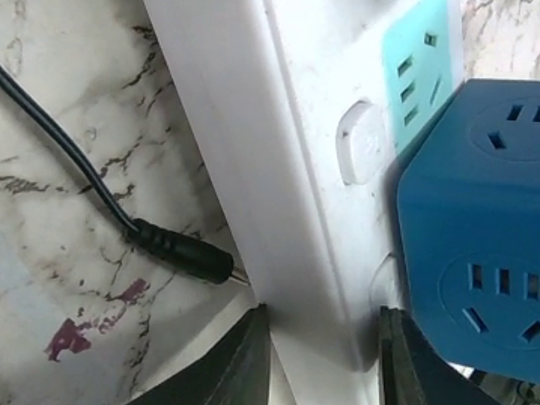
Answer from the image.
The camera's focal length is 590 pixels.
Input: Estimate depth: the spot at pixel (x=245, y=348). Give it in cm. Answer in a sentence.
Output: The spot at pixel (x=245, y=348) has a depth from the camera of 11.4 cm.
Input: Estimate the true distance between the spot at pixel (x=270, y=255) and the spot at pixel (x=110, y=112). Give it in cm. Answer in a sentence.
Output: The distance of the spot at pixel (x=270, y=255) from the spot at pixel (x=110, y=112) is about 4.3 cm.
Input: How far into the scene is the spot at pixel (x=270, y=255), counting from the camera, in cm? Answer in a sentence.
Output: The distance between the lens and the spot at pixel (x=270, y=255) is 12.9 cm.
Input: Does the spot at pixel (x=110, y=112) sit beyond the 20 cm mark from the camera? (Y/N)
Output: N
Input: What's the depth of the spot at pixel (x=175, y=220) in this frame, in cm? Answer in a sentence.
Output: The camera is separated from the spot at pixel (x=175, y=220) by 14.1 cm.
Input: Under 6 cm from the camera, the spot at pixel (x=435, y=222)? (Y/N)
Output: N
